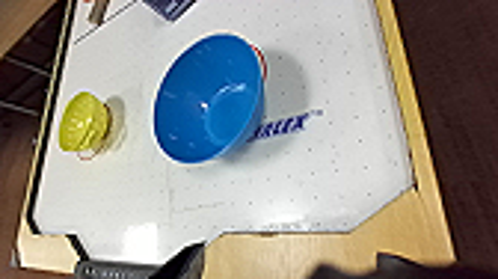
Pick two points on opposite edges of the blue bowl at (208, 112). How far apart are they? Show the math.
Real span ≈ 14.8 cm
Edge pixels: (208, 37), (208, 158)
Span in the image = 158 - 37 = 121 px
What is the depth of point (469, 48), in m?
0.87
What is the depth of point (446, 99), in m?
0.87
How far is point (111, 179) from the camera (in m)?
0.47
